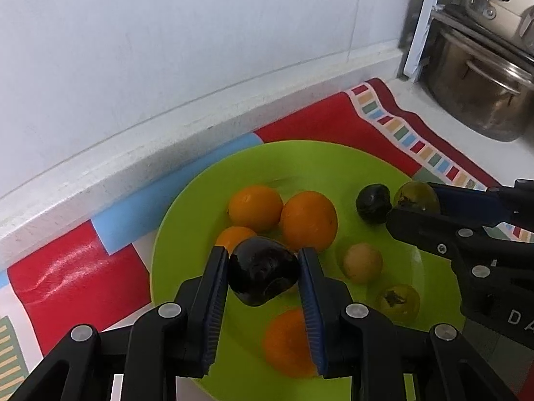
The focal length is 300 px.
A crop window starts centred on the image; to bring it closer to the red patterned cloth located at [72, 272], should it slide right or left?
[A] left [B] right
A
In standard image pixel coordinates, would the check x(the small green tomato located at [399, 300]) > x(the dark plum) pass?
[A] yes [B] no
A
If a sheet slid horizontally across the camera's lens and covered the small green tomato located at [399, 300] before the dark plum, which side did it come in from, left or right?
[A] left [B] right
B
